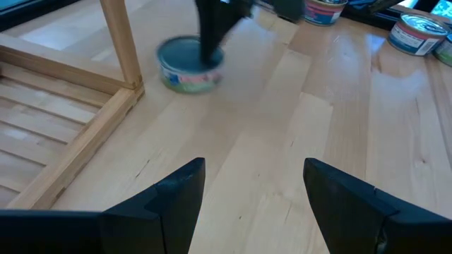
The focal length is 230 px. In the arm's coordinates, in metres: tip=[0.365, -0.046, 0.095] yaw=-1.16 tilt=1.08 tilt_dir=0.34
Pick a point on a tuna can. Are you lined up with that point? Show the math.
Tuna can: pixel (191, 77)
Going straight down, the gripper lands at: (223, 234)
Error right in the image ≈ -0.045 m
Error up in the image ≈ 0.166 m
Image right, in the arm's axes = (cos(yaw), sin(yaw)) = (cos(-1.16), sin(-1.16)) = (0.399, -0.917)
Image up, in the arm's axes = (-sin(yaw), cos(yaw)) = (0.917, 0.399)
Move = error right · image right + error up · image up = -0.045 · (0.399, -0.917) + 0.166 · (0.917, 0.399) = (0.134, 0.107) m
Goal = tip + move = (0.365, -0.046) + (0.134, 0.107) = (0.499, 0.061) m
Distance to move = √(0.134² + 0.107²) = 0.171 m
Lined up (within 0.02 m)? 0.171 ≥ 0.02, so no
